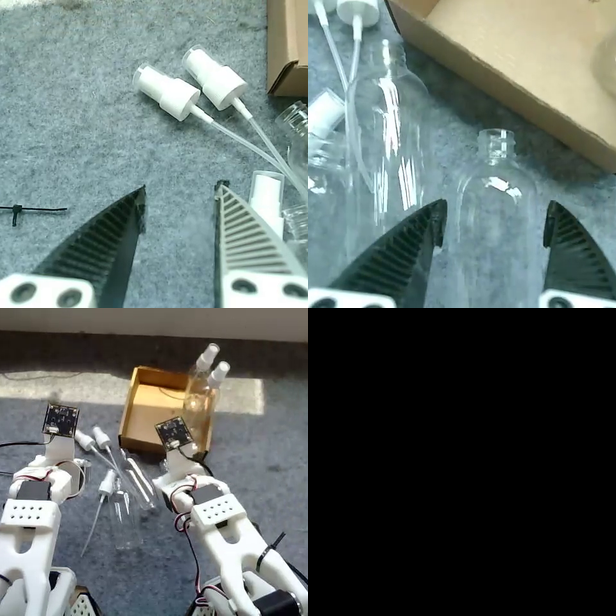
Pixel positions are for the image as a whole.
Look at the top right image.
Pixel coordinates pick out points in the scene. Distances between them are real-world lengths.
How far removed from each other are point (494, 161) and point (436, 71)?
0.064 m

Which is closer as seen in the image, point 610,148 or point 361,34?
point 610,148

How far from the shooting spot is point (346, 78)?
0.573ft

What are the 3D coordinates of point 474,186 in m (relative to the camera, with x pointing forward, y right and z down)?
(0.162, 0.007, 0.018)

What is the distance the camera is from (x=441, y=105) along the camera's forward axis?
0.171 meters

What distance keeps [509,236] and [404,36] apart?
0.129 m

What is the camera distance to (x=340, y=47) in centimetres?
17.8

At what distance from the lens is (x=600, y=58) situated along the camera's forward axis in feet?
0.557

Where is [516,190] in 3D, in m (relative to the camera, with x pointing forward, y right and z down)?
(0.161, 0.030, 0.020)

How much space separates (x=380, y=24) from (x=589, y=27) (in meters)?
0.127

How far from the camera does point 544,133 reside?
0.542ft

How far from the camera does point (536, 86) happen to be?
0.168m

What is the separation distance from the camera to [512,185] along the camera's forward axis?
161 mm

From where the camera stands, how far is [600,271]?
84mm

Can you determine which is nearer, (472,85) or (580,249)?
(580,249)

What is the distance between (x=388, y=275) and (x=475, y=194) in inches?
3.22

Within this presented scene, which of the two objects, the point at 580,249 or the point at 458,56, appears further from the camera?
the point at 458,56
